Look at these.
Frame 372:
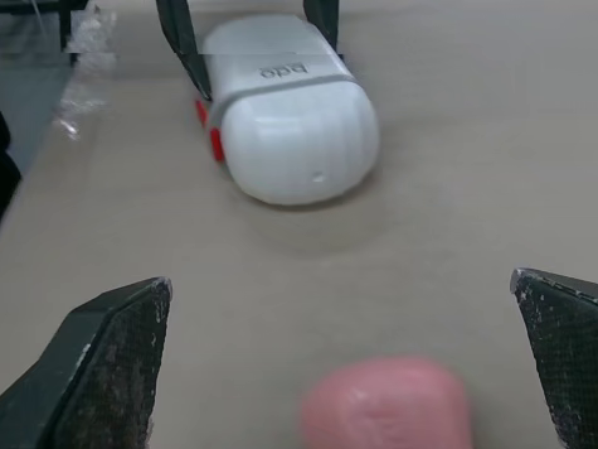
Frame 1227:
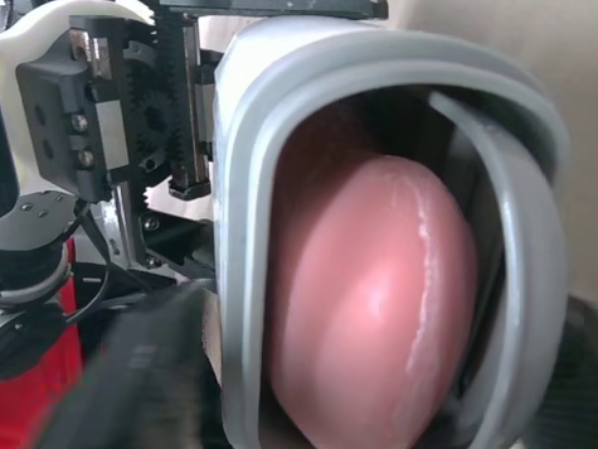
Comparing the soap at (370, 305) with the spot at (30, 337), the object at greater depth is the spot at (30, 337).
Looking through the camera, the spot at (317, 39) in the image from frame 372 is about 25.1 cm away.
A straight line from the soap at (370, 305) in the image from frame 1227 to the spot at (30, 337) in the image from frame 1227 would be 34.5 cm long.
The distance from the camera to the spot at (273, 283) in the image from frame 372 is 19.6 cm.
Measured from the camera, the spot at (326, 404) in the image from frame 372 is 13.6 cm away.
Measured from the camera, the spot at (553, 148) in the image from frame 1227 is 7.5 cm away.
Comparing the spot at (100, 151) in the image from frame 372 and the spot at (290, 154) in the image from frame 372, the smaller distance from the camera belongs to the spot at (290, 154) in the image from frame 372.
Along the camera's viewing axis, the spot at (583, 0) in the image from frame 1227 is 12.5 cm out.
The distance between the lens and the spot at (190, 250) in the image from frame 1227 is 17.3 cm.
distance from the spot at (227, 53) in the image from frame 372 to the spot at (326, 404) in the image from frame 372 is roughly 17.6 cm
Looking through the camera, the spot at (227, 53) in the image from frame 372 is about 24.4 cm away.
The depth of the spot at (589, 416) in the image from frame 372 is 7.3 cm.
